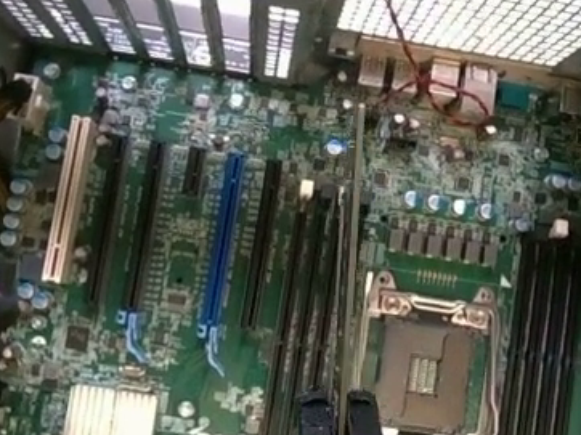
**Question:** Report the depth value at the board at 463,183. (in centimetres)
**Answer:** around 34.8 centimetres

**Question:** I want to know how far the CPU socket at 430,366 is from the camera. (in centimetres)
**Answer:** around 33.4 centimetres

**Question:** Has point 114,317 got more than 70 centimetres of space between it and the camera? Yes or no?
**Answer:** no

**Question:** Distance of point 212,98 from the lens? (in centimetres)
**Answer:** around 34.4 centimetres

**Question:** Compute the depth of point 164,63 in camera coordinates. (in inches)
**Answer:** around 13.5 inches

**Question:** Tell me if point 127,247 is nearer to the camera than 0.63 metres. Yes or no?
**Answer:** yes

